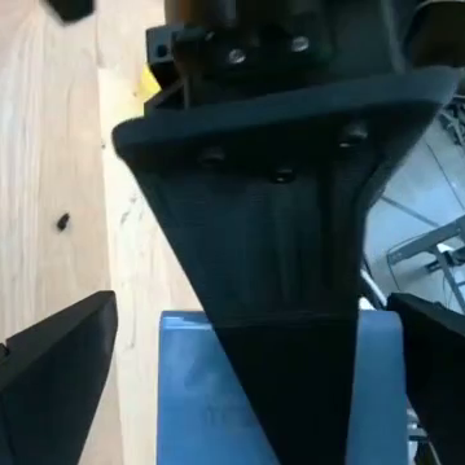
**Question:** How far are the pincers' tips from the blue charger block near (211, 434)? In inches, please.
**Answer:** 1.3 in

